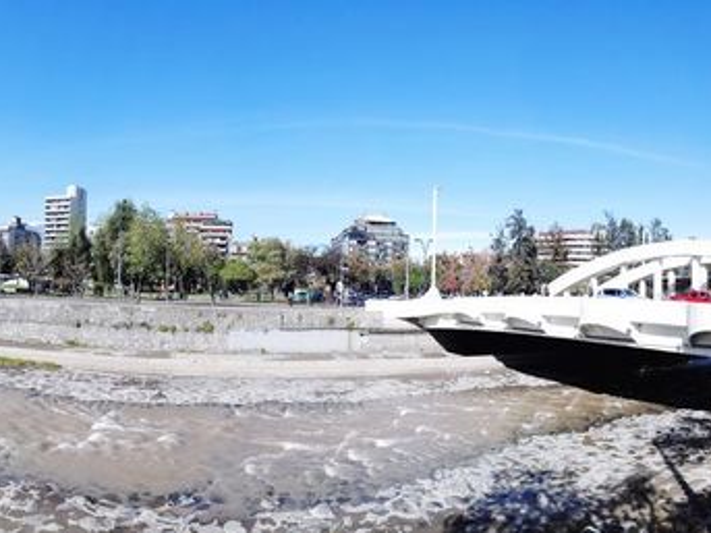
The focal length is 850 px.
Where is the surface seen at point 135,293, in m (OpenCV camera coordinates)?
(-19.48, 2.40, 74.12)

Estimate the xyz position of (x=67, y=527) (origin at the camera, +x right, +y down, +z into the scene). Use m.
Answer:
(-3.69, 3.33, 10.68)

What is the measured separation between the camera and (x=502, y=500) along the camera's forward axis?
41.2 ft

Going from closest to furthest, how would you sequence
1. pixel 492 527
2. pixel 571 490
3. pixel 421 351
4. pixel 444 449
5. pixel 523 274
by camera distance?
pixel 492 527 → pixel 571 490 → pixel 444 449 → pixel 421 351 → pixel 523 274

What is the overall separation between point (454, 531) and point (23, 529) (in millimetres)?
5441

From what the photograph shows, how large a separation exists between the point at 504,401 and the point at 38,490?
14436mm

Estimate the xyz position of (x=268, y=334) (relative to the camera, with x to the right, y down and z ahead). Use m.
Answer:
(-3.51, 2.72, 33.52)

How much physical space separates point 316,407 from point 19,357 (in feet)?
45.7

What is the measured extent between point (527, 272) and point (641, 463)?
6347cm

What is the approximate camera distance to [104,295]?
242 feet

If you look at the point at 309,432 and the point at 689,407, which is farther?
the point at 689,407

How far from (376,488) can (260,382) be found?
1258cm

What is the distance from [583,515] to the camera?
38.4 ft

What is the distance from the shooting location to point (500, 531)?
1094 cm

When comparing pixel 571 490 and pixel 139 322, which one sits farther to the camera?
pixel 139 322

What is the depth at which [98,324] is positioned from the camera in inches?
1432

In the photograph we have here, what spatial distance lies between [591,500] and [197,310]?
29.1 metres

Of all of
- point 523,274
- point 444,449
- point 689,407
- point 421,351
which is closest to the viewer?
point 444,449

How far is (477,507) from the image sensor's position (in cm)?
1228

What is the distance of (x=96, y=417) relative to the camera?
18.9 m

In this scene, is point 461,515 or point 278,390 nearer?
point 461,515

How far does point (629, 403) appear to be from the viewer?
2376 cm

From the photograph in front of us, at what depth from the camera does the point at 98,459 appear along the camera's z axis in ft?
48.5
